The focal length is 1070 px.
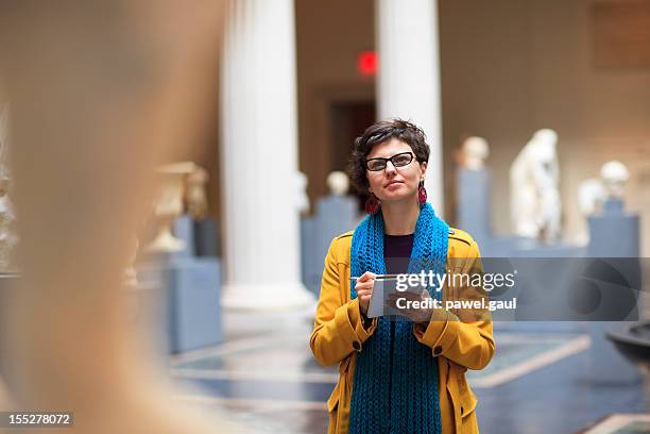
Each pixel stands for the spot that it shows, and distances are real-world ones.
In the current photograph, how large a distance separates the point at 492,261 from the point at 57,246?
1351 mm

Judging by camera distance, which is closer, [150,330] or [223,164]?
[150,330]

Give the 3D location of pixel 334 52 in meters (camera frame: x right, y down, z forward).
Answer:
(0.22, -3.94, 25.80)

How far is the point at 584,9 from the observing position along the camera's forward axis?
23.3 m

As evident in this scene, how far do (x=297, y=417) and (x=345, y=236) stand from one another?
4607 mm

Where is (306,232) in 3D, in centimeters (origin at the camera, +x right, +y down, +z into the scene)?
(-32, 26, 1825)

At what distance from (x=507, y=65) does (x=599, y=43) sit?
6.94ft

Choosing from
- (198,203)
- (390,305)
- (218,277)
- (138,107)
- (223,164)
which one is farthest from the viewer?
(198,203)

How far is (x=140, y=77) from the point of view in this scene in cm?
123

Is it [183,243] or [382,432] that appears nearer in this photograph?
[382,432]

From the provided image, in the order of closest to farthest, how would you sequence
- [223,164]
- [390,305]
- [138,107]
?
[138,107], [390,305], [223,164]

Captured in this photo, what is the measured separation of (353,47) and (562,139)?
5.46m

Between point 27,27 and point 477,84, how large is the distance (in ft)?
78.2

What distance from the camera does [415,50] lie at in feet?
51.5

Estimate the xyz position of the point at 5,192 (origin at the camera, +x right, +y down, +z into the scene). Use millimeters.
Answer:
(-415, -32, 1398)

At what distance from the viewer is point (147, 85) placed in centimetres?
123

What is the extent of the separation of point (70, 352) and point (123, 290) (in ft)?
0.36

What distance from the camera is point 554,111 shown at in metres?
23.9

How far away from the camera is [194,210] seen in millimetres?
22578

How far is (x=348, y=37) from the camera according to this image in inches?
1009

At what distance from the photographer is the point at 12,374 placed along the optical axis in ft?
4.73

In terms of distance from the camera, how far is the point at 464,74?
81.0 feet

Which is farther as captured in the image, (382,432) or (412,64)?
(412,64)
